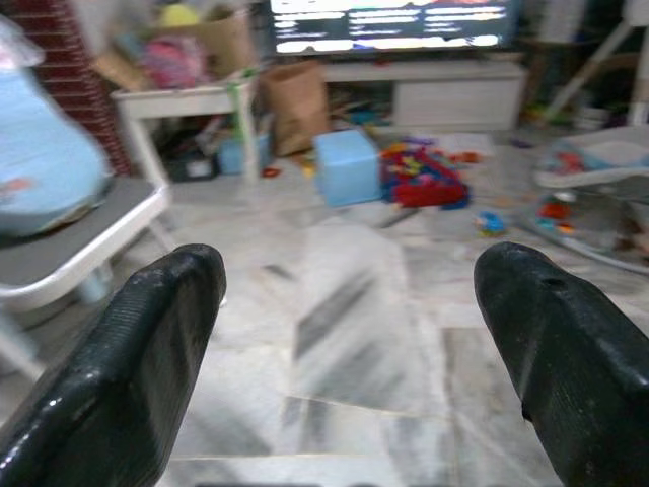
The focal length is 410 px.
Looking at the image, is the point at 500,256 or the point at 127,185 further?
the point at 127,185

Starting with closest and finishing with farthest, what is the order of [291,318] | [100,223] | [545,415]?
[545,415]
[100,223]
[291,318]

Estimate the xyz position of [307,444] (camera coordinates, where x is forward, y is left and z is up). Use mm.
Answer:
(851, 40, -412)

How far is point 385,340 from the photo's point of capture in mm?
1047

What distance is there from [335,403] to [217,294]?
0.892m

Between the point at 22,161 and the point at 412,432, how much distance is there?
0.942 metres

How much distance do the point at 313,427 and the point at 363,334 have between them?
0.275m

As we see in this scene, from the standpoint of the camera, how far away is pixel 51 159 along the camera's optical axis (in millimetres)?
818

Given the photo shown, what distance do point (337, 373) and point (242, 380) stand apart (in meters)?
0.223

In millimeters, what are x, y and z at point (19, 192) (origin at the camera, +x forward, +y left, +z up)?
(762, 570, 98)

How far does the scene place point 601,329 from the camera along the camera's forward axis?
0.066 meters

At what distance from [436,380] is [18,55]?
115.2 centimetres

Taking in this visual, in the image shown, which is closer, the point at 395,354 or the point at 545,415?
the point at 545,415

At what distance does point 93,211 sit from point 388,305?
0.752 metres

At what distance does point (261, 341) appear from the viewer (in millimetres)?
1066

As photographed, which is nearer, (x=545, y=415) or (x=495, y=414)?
(x=545, y=415)

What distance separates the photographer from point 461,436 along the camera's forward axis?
85.1cm

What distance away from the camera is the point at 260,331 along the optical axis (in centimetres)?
109.1

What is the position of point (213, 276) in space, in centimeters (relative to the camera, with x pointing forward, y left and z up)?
(9.2, 2.5, -0.7)

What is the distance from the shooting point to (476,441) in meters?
0.843

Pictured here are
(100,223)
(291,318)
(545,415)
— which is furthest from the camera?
(291,318)

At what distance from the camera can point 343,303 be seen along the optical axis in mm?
1154

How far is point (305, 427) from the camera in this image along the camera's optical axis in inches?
34.63
